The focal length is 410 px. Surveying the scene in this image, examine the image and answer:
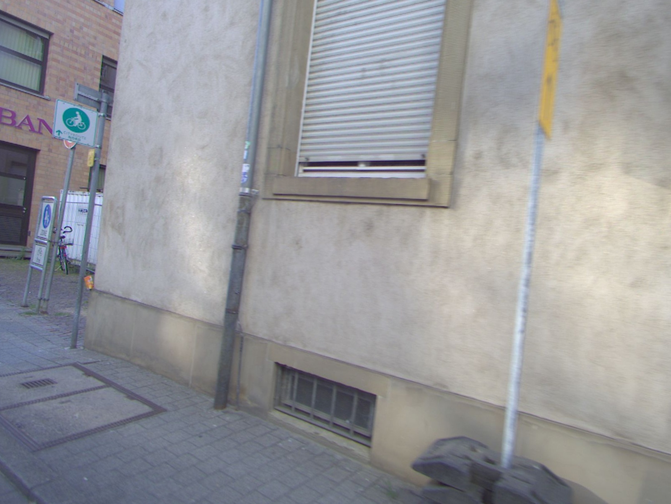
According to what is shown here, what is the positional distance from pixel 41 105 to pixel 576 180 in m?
16.9

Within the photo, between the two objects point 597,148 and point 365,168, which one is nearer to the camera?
point 597,148

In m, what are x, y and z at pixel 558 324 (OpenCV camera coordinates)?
(1.26, 0.40, 2.26)

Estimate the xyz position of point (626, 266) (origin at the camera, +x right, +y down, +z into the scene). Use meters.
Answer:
(1.56, 0.07, 2.12)

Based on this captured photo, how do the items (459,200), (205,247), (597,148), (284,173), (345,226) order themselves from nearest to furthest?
(597,148)
(459,200)
(345,226)
(284,173)
(205,247)

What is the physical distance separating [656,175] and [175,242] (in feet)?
13.2

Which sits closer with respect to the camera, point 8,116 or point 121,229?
point 121,229

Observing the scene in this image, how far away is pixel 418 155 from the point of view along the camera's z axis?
3.04 metres

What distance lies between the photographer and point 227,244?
12.8ft

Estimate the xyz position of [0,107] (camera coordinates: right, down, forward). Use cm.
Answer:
(-1033, -429, 1364)

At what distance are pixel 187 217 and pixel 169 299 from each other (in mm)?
824

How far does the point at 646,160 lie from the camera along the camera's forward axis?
2.09 metres

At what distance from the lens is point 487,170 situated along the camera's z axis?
256 centimetres

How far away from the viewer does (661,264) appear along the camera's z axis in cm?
202

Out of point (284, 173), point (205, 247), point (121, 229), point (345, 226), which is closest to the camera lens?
point (345, 226)

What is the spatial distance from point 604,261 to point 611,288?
0.47ft

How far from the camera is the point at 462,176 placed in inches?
104

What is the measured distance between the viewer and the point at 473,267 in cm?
258

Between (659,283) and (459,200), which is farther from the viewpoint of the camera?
(459,200)

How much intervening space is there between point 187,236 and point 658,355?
388 centimetres

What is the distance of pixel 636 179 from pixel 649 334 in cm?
79

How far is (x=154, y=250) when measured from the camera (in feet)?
14.8

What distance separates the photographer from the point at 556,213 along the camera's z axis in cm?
232
